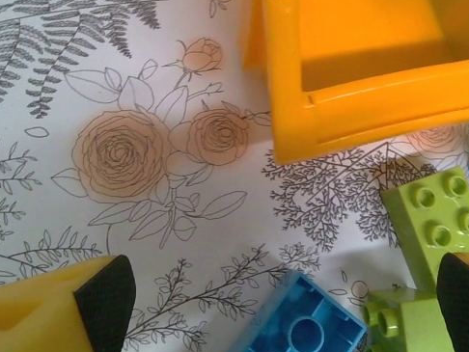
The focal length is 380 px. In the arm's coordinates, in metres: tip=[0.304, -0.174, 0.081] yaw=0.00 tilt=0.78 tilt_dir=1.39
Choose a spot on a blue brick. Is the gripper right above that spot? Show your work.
Blue brick: pixel (299, 332)
Spot straight below the gripper: (257, 266)
Error right in the image ~ 0.014 m
Error up in the image ~ -0.022 m
Image right, in the arm's axes = (cos(yaw), sin(yaw)) = (cos(0.00), sin(0.00)) = (1.000, 0.000)
Image up, in the arm's axes = (-sin(yaw), cos(yaw)) = (0.000, 1.000)
Move = error right * image right + error up * image up = 0.014 * (1.000, 0.000) + (-0.022) * (0.000, 1.000) = (0.014, -0.022) m
Goal = tip + move = (0.304, -0.174) + (0.014, -0.022) = (0.318, -0.196) m
Distance to move = sqrt(0.014**2 + (-0.022)**2) = 0.026 m
Lined up (within 0.02 m)? 0.026 >= 0.02, so no
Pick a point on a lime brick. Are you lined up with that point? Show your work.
Lime brick: pixel (405, 327)
Spot straight below the gripper: (257, 266)
Error right in the image ~ 0.048 m
Error up in the image ~ -0.020 m
Image right, in the arm's axes = (cos(yaw), sin(yaw)) = (cos(0.00), sin(0.00)) = (1.000, 0.000)
Image up, in the arm's axes = (-sin(yaw), cos(yaw)) = (0.000, 1.000)
Move = error right * image right + error up * image up = 0.048 * (1.000, 0.000) + (-0.020) * (0.000, 1.000) = (0.048, -0.020) m
Goal = tip + move = (0.304, -0.174) + (0.048, -0.020) = (0.352, -0.194) m
Distance to move = sqrt(0.048**2 + (-0.020)**2) = 0.052 m
Lined up (within 0.02 m)? 0.052 >= 0.02, so no
